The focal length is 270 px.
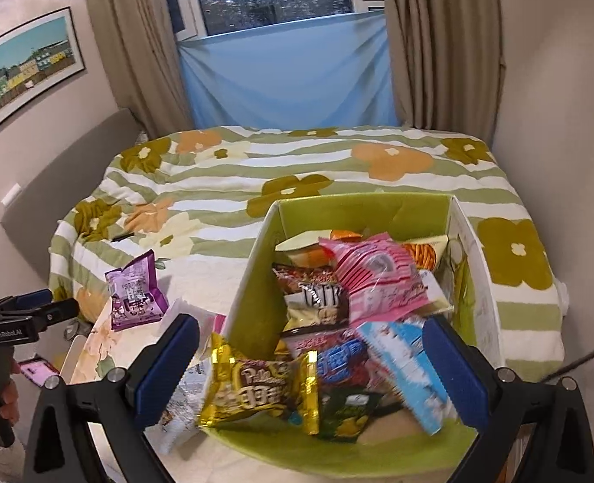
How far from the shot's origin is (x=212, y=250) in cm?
79.2

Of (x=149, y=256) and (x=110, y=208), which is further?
(x=110, y=208)

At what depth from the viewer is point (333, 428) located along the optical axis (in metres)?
0.223

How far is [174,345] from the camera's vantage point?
3.44 inches

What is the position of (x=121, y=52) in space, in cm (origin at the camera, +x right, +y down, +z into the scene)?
(-107.9, -112.8, 102.6)

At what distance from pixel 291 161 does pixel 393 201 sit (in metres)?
0.746

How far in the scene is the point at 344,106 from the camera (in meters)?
1.363

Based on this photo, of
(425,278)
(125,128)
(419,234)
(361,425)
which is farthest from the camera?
(125,128)

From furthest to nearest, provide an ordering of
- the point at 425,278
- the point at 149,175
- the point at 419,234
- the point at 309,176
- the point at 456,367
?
the point at 149,175 → the point at 309,176 → the point at 419,234 → the point at 425,278 → the point at 456,367

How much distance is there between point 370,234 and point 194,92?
1.617 metres

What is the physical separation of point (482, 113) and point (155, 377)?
151.8 centimetres

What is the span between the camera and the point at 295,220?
0.376 m

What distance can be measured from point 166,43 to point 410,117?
56.15 inches

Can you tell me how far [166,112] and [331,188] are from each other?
120.4cm

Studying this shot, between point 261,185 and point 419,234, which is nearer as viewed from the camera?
point 419,234

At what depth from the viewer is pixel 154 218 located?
996mm

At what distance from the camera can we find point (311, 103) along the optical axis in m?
1.391

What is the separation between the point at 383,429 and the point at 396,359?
13.2 centimetres

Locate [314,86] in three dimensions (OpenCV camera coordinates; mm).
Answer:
(92, -872, 1311)

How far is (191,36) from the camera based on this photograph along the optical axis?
115.3cm

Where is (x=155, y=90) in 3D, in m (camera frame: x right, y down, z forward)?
(-0.856, -0.888, 1.230)

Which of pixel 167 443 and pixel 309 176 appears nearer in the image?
pixel 167 443

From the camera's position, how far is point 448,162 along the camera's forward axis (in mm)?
840
